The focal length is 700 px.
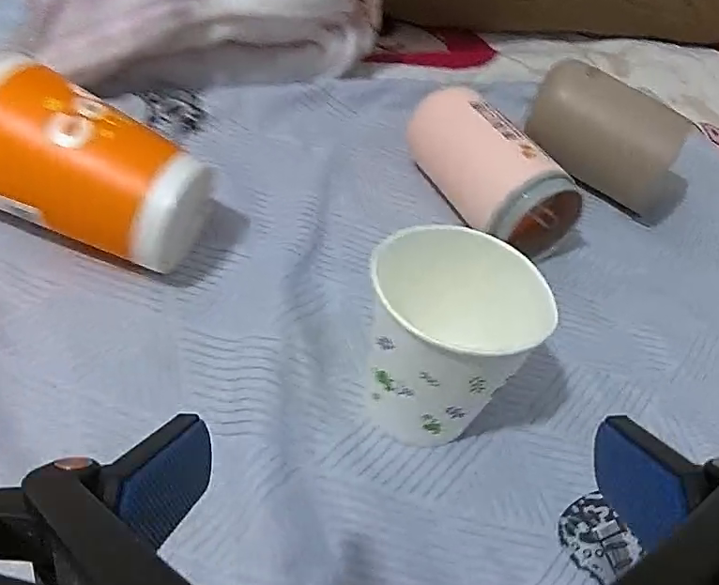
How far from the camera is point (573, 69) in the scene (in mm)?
451

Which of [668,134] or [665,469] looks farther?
[668,134]

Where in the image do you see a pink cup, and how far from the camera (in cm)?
[485, 171], 38.5 cm

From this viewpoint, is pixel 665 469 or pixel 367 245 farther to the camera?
pixel 367 245

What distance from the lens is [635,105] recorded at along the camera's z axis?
0.436m

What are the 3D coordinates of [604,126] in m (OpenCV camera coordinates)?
(0.163, -0.110, 0.438)

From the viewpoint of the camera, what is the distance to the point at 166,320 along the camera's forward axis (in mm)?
337

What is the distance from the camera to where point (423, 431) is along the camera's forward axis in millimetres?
304

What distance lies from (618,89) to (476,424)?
0.262 metres

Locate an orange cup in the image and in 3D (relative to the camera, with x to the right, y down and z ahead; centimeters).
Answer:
[71, 161], at (-14.0, -6.2, 31.5)

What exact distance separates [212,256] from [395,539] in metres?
0.177

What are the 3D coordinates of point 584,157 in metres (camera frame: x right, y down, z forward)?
(0.153, -0.092, 0.454)

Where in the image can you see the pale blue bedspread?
(292, 509)

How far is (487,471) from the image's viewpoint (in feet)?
1.020

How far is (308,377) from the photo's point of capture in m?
0.322

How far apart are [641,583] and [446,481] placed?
243 millimetres

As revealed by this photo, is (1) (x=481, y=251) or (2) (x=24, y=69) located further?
(2) (x=24, y=69)

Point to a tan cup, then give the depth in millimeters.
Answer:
[607,143], 439 millimeters

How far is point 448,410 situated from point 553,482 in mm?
72

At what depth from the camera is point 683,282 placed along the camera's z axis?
1.421 feet

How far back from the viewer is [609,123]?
17.19 inches
